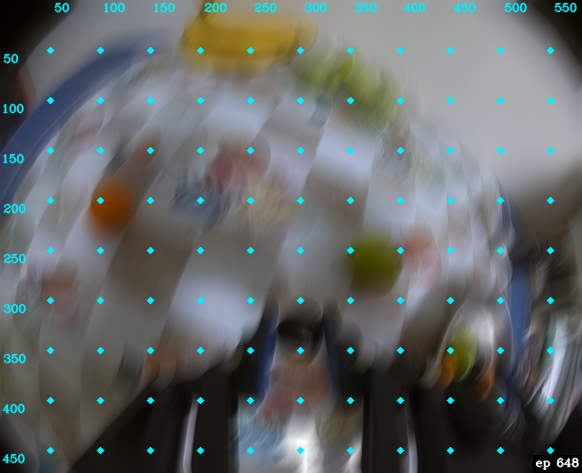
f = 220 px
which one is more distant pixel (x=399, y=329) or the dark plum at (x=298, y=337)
pixel (x=399, y=329)
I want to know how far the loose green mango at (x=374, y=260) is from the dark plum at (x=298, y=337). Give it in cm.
9 centimetres
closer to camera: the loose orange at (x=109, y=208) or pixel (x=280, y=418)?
the loose orange at (x=109, y=208)
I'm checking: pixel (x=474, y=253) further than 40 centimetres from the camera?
no
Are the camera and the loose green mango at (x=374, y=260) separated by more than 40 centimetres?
no
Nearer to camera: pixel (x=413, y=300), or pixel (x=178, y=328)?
pixel (x=178, y=328)
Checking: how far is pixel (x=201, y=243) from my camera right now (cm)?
16 centimetres
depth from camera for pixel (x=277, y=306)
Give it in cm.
17 centimetres
